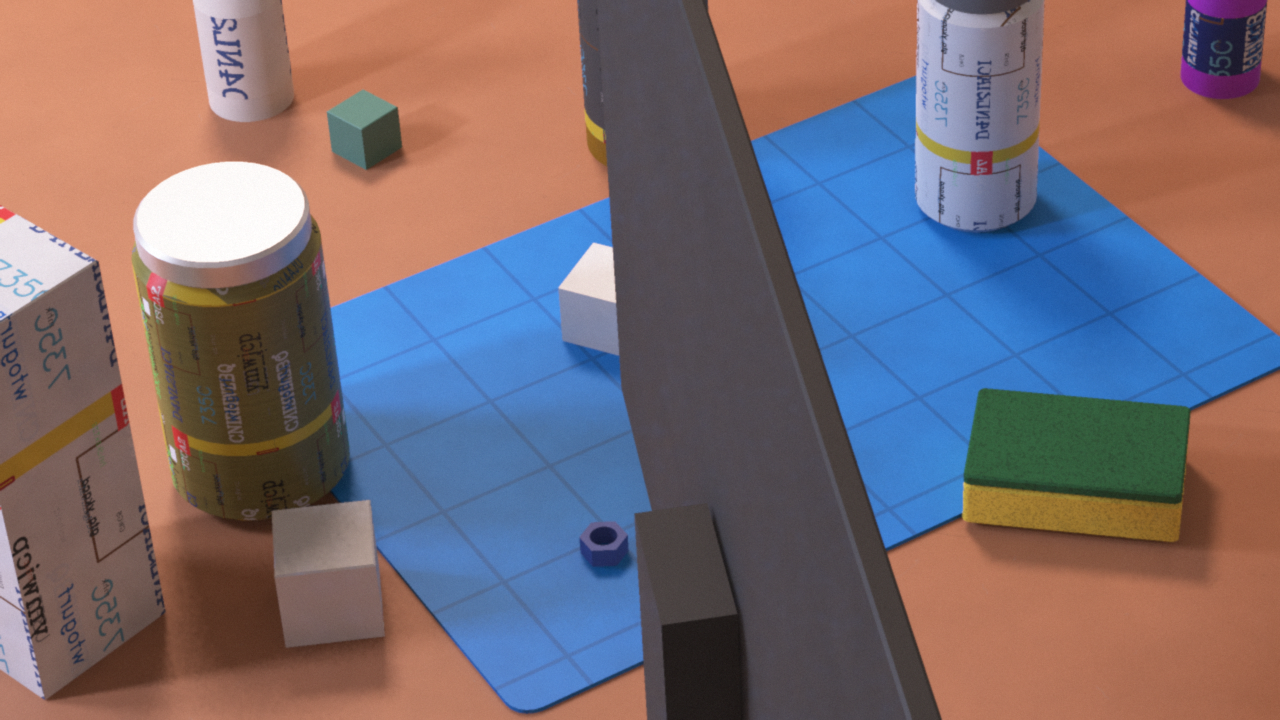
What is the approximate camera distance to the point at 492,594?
145.8 centimetres

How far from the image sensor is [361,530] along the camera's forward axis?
1433 mm

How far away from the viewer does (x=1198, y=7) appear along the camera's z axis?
1.709 meters

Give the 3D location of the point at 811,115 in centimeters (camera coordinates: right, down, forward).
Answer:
(9.3, -13.2, 174.2)

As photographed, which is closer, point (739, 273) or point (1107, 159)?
point (739, 273)

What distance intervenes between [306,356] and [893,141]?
0.404 m

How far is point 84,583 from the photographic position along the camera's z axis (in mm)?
1409

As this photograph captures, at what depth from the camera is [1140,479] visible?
1453 millimetres

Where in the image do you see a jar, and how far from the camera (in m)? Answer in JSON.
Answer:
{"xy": [240, 340], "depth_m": 1.428}

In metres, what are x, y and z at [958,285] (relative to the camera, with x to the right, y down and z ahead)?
(0.160, -0.037, 1.617)

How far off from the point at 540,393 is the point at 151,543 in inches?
8.86

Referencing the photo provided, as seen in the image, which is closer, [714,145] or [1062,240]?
[714,145]

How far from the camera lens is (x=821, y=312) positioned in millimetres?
1605

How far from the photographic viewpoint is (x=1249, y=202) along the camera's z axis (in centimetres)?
166.4

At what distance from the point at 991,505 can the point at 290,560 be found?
1.048 feet

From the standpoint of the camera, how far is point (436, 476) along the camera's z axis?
1522 millimetres

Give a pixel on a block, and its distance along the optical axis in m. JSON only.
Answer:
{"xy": [327, 573], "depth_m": 1.414}

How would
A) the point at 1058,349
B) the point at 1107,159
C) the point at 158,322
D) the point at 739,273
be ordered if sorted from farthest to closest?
the point at 1107,159 > the point at 1058,349 > the point at 158,322 > the point at 739,273

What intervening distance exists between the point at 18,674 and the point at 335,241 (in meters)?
0.340
